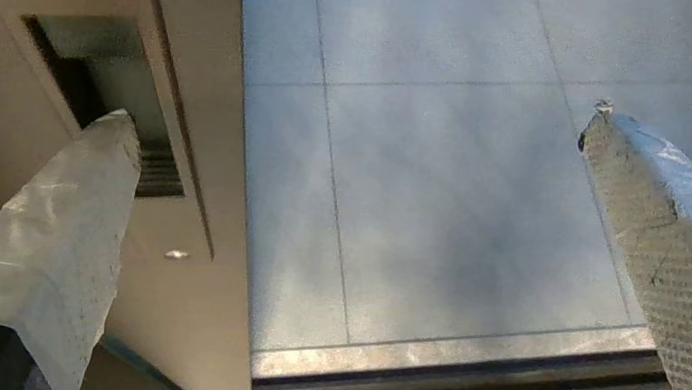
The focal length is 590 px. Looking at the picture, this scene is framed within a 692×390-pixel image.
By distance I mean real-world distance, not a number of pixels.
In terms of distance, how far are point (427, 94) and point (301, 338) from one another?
637 millimetres

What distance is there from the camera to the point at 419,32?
145.9 centimetres

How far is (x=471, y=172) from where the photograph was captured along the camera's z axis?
134.7 centimetres

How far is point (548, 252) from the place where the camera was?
130.1cm

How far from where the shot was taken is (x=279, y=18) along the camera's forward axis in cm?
141.3

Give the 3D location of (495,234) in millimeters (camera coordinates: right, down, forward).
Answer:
(321, 84, 1302)

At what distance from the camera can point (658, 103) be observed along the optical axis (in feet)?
4.837

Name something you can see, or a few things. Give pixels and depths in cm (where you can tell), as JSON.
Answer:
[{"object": "glass balcony door", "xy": [4, 9]}, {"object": "tiled balcony floor", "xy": [456, 100], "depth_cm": 140.8}]

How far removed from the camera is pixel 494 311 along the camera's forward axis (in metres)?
1.240

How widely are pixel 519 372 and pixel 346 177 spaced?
52.4 cm

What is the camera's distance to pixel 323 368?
1.156 m

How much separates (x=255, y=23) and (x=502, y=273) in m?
0.812

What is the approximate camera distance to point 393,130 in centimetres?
135.5

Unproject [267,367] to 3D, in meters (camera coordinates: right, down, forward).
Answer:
(-0.155, 0.331, 1.140)

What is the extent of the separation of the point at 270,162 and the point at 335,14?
43.2 cm
